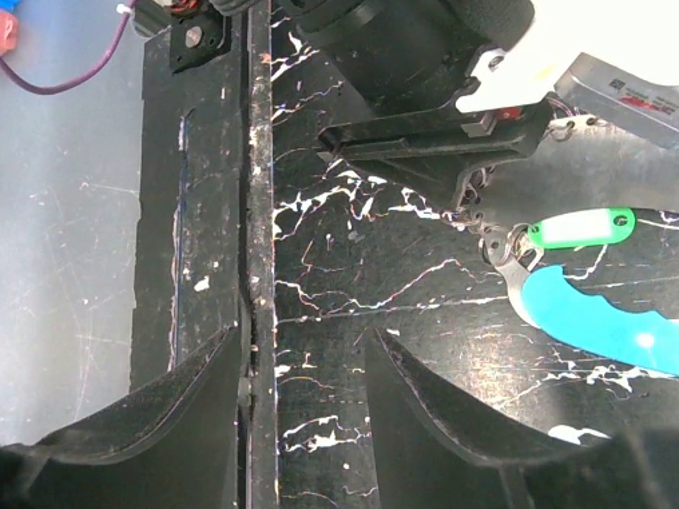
(1) What depth does the camera see the spot at (556, 235) at?
[A] 28.0 cm [B] 51.1 cm
Solution: [A] 28.0 cm
(2) I need to know: is the spot at (528, 251) nearer the camera than the spot at (215, 508) is?
[A] Yes [B] No
Solution: [B] No
(3) Of the spot at (222, 239) and the spot at (116, 12), which is a longer way from the camera?
[A] the spot at (116, 12) [B] the spot at (222, 239)
Solution: [A] the spot at (116, 12)
(4) How far is it from the spot at (556, 235) over to the spot at (468, 370)?
[A] 19.2 cm [B] 12.8 cm [C] 8.5 cm
Solution: [C] 8.5 cm
(5) Estimate the distance from the camera to the spot at (584, 138).
[A] 28.4 cm [B] 13.0 cm
Solution: [A] 28.4 cm
